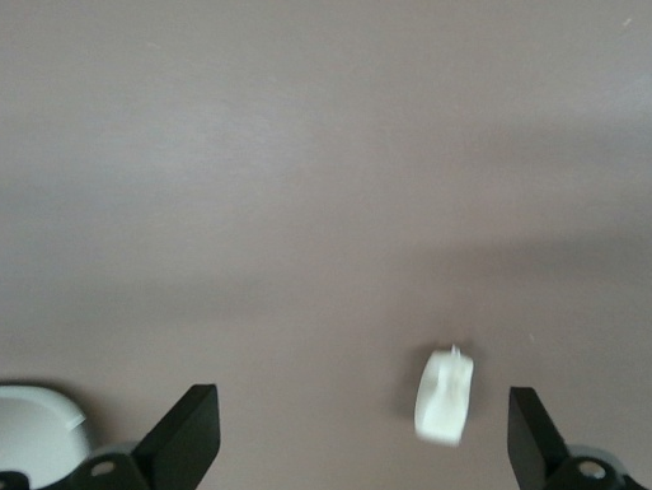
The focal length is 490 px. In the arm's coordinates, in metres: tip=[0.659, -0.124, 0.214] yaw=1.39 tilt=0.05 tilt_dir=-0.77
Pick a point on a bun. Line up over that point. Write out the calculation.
Bun: pixel (442, 397)
Where the gripper would land: (388, 272)
Gap right in the image ~ 0.040 m
Gap up in the image ~ -0.090 m
Image right, in the arm's axes = (cos(yaw), sin(yaw)) = (cos(1.39), sin(1.39)) = (0.180, 0.984)
Image up, in the arm's axes = (-sin(yaw), cos(yaw)) = (-0.984, 0.180)
Move = gap right * image right + gap up * image up = 0.040 * (0.180, 0.984) + (-0.090) * (-0.984, 0.180) = (0.096, 0.023) m
New position = tip + move = (0.659, -0.124) + (0.096, 0.023) = (0.755, -0.101) m
Length of the move = sqrt(0.096**2 + 0.023**2) = 0.099 m
Lined up before the move (within 0.02 m)? 0.099 >= 0.02, so no
